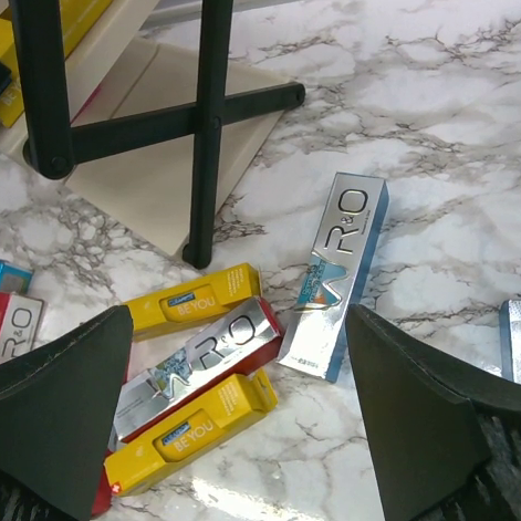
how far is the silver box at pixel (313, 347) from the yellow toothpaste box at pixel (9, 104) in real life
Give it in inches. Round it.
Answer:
about 11in
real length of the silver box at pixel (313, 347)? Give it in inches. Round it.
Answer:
about 7in
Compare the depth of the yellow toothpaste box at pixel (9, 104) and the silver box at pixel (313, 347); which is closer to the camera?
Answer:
the yellow toothpaste box
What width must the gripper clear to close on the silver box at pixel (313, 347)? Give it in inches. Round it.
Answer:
about 2in
